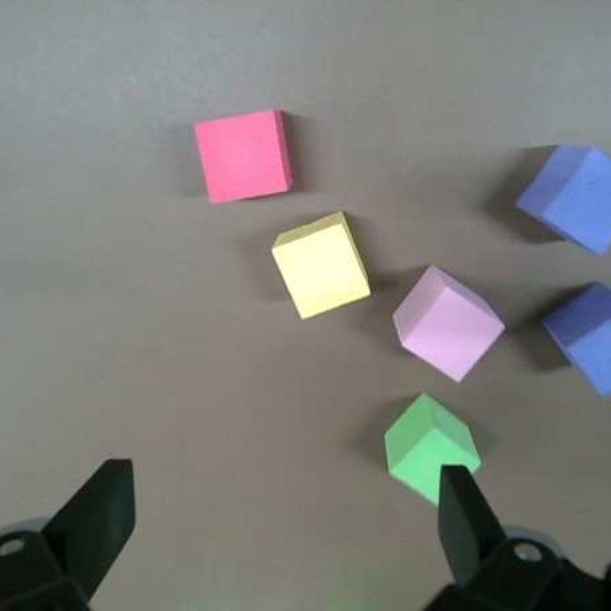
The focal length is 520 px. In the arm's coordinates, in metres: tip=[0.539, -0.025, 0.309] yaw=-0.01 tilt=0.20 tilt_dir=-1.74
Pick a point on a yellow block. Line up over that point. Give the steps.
Yellow block: pixel (317, 258)
Where the gripper would land: (316, 281)
Offset right in the image ≈ 0.002 m
Offset up in the image ≈ 0.019 m
Image right, in the arm's axes = (cos(yaw), sin(yaw)) = (cos(-0.01), sin(-0.01)) = (1.000, -0.010)
Image up, in the arm's axes = (-sin(yaw), cos(yaw)) = (0.010, 1.000)
Move = offset right × image right + offset up × image up = 0.002 × (1.000, -0.010) + 0.019 × (0.010, 1.000) = (0.002, 0.019) m
Target = tip + move = (0.539, -0.025) + (0.002, 0.019) = (0.541, -0.006) m
Length of the move = √(0.002² + 0.019²) = 0.019 m
Lined up to begin with (within 0.02 m)? 0.019 < 0.02, so yes
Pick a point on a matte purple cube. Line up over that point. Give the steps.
Matte purple cube: pixel (582, 194)
Where the gripper would land: (316, 281)
Offset right in the image ≈ 0.200 m
Offset up in the image ≈ 0.067 m
Image right, in the arm's axes = (cos(yaw), sin(yaw)) = (cos(-0.01), sin(-0.01)) = (1.000, -0.010)
Image up, in the arm's axes = (-sin(yaw), cos(yaw)) = (0.010, 1.000)
Move = offset right × image right + offset up × image up = 0.200 × (1.000, -0.010) + 0.067 × (0.010, 1.000) = (0.201, 0.065) m
Target = tip + move = (0.539, -0.025) + (0.201, 0.065) = (0.740, 0.040) m
Length of the move = √(0.201² + 0.065²) = 0.211 m
Lined up to begin with (within 0.02 m)? 0.211 ≥ 0.02, so no
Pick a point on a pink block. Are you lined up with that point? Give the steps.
Pink block: pixel (242, 148)
Where the gripper would land: (316, 281)
Offset right in the image ≈ -0.052 m
Offset up in the image ≈ 0.103 m
Image right, in the arm's axes = (cos(yaw), sin(yaw)) = (cos(-0.01), sin(-0.01)) = (1.000, -0.010)
Image up, in the arm's axes = (-sin(yaw), cos(yaw)) = (0.010, 1.000)
Move = offset right × image right + offset up × image up = -0.052 × (1.000, -0.010) + 0.103 × (0.010, 1.000) = (-0.051, 0.104) m
Target = tip + move = (0.539, -0.025) + (-0.051, 0.104) = (0.488, 0.079) m
Length of the move = √((-0.051)² + 0.104²) = 0.116 m
Lined up (within 0.02 m)? 0.116 ≥ 0.02, so no
